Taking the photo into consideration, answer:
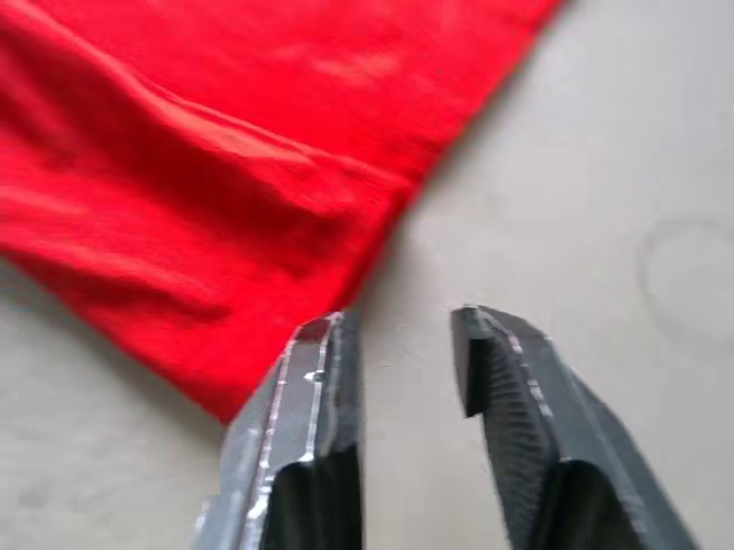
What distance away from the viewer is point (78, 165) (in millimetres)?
127

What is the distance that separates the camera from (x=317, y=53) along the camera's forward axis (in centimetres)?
13.9

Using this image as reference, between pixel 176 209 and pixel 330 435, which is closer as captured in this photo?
pixel 330 435

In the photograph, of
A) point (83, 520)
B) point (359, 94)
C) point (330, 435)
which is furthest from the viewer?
point (359, 94)

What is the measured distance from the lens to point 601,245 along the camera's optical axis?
13.4 centimetres

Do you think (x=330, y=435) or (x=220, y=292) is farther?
(x=220, y=292)

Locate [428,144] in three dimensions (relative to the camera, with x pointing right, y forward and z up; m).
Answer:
(0.018, 0.134, 0.038)

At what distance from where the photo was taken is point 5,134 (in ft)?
0.42

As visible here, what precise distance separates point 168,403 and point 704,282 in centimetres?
15.5

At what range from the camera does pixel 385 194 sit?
0.13 meters

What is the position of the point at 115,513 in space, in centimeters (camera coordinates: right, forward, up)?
(-6.2, 10.8, -5.9)

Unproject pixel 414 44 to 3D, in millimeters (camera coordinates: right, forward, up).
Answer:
(15, 144, 74)

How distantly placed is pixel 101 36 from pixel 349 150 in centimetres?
8.3

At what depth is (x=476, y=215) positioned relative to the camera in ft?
0.44

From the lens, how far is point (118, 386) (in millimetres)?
114

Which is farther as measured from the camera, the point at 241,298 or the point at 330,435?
the point at 241,298

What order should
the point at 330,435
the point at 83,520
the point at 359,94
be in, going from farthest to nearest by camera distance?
the point at 359,94 > the point at 83,520 > the point at 330,435

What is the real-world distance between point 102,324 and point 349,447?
0.09 m

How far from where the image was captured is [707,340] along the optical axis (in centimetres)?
12.8

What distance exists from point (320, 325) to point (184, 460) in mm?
58

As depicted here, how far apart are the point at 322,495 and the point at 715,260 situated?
138 mm

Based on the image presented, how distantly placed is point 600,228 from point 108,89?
0.15 metres

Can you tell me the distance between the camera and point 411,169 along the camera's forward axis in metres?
0.13
